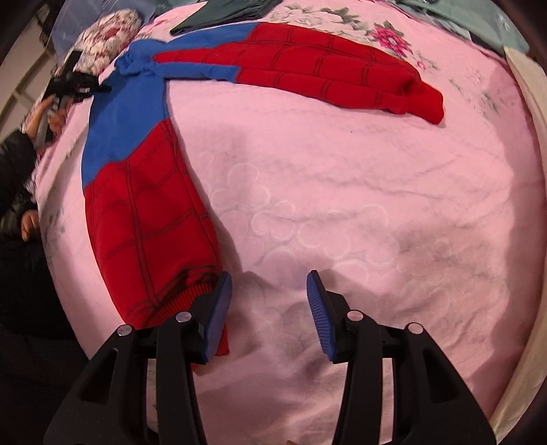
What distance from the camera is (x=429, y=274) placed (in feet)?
0.376

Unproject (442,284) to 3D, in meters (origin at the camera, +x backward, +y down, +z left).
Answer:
(-0.109, 0.044, -0.124)

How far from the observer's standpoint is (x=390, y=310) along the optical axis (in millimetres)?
112

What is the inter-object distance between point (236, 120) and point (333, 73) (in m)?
0.105

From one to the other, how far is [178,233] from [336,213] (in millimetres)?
107

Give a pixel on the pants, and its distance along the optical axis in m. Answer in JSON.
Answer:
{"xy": [137, 192], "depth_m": 0.149}

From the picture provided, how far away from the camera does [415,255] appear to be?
12.1cm

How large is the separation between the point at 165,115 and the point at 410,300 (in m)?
0.290

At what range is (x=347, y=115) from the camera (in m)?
0.162

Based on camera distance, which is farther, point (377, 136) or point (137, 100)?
point (137, 100)

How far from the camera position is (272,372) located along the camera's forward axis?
11.1cm

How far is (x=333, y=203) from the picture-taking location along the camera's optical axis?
0.141 metres

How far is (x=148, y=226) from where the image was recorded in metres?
0.130

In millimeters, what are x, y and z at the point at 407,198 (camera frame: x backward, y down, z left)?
(-135, -19, -104)

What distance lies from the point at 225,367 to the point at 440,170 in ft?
0.764

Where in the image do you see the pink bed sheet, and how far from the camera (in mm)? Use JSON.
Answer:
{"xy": [342, 223], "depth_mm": 136}

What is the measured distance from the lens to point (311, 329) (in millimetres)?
118

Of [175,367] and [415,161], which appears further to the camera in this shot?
[415,161]
